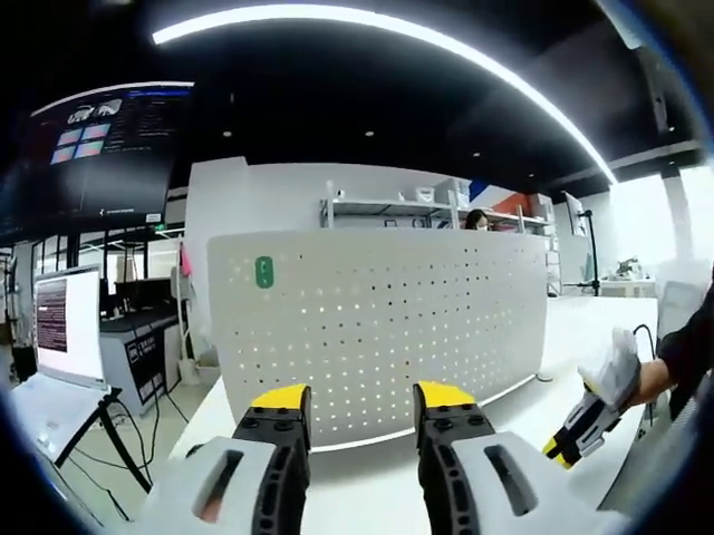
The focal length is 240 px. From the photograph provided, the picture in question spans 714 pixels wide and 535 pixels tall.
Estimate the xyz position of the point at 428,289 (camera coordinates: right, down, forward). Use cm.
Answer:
(11.2, 2.5, 37.1)

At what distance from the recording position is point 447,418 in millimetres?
71

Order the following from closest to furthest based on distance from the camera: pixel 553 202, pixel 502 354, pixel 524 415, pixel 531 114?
pixel 524 415, pixel 502 354, pixel 531 114, pixel 553 202

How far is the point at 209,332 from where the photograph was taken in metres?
2.141

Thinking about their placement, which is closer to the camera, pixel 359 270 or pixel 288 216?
pixel 359 270

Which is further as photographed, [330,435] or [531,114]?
[531,114]

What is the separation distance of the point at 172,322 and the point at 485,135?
14.029ft

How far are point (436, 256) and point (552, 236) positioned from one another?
15.922 ft

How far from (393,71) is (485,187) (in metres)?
2.956

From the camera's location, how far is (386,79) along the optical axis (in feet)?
5.409

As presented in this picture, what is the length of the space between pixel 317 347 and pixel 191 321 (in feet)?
7.948

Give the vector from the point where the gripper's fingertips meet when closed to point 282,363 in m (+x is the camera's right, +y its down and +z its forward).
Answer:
(-0.109, 0.080, 0.189)

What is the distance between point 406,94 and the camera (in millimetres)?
1839

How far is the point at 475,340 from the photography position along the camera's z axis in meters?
0.397

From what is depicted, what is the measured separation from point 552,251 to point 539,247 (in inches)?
174.99

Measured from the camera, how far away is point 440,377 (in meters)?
0.377

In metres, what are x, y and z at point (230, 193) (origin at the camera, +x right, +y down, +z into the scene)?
(-1.574, -0.981, 2.450)

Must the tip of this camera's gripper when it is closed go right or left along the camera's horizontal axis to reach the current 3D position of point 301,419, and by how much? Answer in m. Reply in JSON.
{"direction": "left", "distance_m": 0.018}

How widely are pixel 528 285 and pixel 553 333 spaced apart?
53.3 centimetres

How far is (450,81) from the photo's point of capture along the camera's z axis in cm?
162.5

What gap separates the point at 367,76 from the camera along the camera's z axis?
1601mm

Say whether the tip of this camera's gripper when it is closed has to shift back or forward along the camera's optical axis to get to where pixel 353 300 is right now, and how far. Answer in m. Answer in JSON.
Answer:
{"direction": "forward", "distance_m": 0.216}

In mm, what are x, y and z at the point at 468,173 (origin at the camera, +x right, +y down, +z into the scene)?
(1794, -1668, 3369)

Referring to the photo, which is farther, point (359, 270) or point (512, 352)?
point (512, 352)

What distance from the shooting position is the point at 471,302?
39.3 cm

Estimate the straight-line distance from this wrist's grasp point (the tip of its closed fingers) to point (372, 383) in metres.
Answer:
0.254

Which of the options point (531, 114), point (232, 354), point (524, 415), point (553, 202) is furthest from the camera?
point (553, 202)
